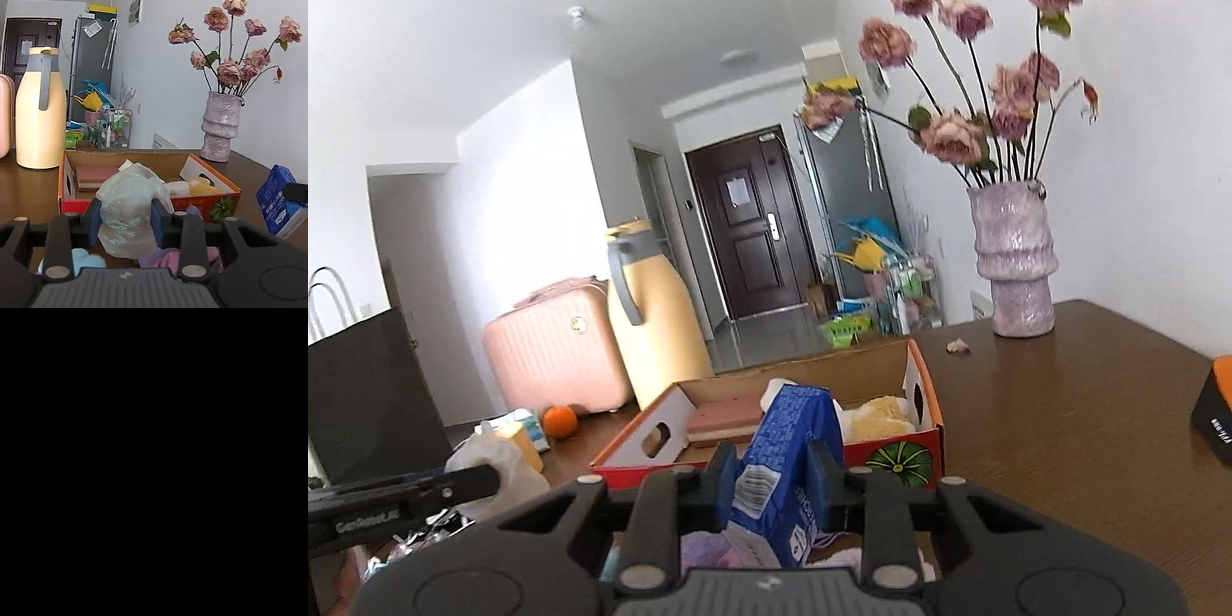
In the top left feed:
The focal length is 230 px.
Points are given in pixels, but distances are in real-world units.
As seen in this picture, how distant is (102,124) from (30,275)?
2.470 meters

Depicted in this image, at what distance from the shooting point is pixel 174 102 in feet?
5.150

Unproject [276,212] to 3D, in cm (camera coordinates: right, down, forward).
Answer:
(13.8, 6.5, 23.0)

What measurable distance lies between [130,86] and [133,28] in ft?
2.176

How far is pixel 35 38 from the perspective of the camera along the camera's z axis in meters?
3.884

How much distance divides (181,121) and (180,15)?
74.0 centimetres

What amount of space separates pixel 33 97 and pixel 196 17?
1.167 metres

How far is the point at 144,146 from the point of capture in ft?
6.673

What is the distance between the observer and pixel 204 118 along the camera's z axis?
814 mm

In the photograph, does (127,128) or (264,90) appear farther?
(127,128)

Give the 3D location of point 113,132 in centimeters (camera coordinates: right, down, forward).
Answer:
(-40.1, -21.4, 231.2)

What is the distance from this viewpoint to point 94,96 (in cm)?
272.1

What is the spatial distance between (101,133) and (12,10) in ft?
11.970

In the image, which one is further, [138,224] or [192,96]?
[192,96]

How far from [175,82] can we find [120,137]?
1.024 meters

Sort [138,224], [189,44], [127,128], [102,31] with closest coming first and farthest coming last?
[138,224] < [189,44] < [127,128] < [102,31]

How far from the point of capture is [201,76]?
4.181 feet

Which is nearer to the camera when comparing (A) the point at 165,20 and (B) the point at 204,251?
(B) the point at 204,251

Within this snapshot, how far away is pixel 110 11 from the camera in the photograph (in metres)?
2.873

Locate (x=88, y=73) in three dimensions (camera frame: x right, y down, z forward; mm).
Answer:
(-891, -1102, 2983)

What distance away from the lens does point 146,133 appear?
2.002 meters

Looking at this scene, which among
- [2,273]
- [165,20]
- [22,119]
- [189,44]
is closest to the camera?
[2,273]

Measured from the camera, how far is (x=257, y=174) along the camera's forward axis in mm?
746
